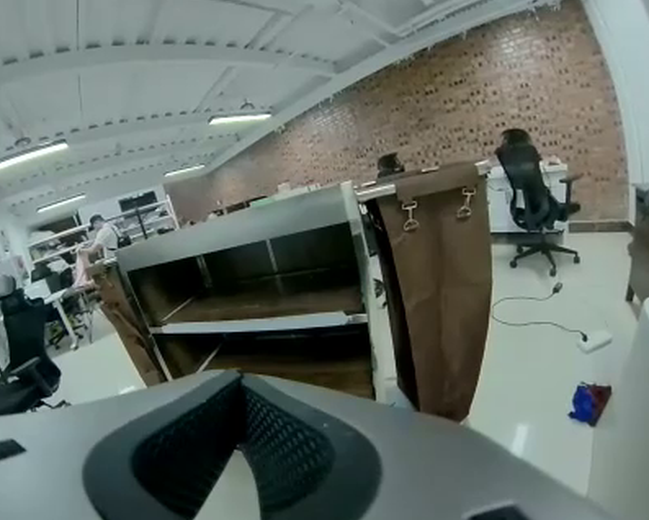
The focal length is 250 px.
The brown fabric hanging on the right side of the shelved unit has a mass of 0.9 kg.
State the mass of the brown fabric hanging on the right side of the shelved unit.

0.9 kg

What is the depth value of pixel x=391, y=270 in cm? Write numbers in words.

fifty-nine centimetres

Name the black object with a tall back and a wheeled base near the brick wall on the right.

An office chair

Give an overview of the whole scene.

A wide-angle view shows an office or workshop with a brick wall and a white ceiling with strip lights. A shelved unit with brown fabric hanging at its sides stands in the middle, with black chairs to the left and right. A person is in the background on the left, and a power strip with a cable lies on the floor at the right.

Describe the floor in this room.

The floor is pale, smooth and shiny, reflecting the lights.

